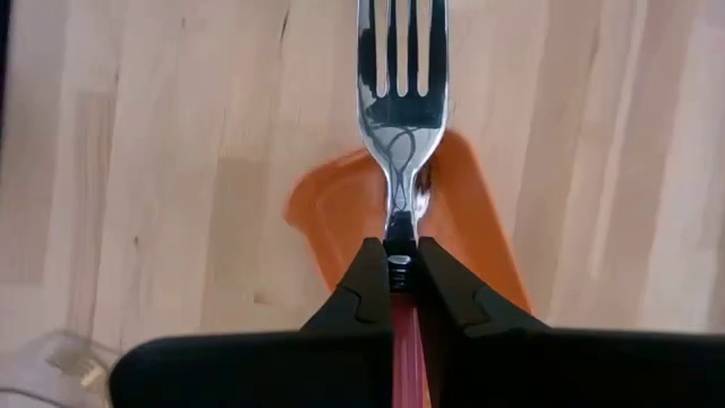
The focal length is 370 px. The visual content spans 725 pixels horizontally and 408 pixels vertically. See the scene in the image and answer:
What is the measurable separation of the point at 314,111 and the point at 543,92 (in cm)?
21.5

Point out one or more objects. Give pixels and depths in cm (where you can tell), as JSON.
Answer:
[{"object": "pink-handled fork", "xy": [399, 103], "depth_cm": 10.9}, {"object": "orange tray", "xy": [482, 215]}]

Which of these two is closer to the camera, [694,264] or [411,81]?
[411,81]

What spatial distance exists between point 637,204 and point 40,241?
560 millimetres

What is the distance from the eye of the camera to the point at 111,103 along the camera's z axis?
0.324m

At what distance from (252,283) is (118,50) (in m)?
0.238

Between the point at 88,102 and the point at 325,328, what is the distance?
36.7 cm

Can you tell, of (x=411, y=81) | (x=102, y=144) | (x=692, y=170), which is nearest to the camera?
(x=411, y=81)

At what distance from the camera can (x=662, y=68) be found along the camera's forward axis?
1.155 ft

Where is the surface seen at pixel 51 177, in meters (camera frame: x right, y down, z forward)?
(-0.274, -0.023, 0.324)

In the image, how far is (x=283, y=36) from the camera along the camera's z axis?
32.9 cm

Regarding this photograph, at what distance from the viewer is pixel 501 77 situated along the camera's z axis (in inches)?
13.50

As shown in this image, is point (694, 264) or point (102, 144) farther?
point (694, 264)

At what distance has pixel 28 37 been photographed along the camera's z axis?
0.316 m

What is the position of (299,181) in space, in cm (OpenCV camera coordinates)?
(-5.5, -1.9, 33.8)

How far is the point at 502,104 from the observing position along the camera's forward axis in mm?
345

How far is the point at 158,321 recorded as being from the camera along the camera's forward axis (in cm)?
33.8

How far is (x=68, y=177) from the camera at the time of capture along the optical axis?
0.325 m
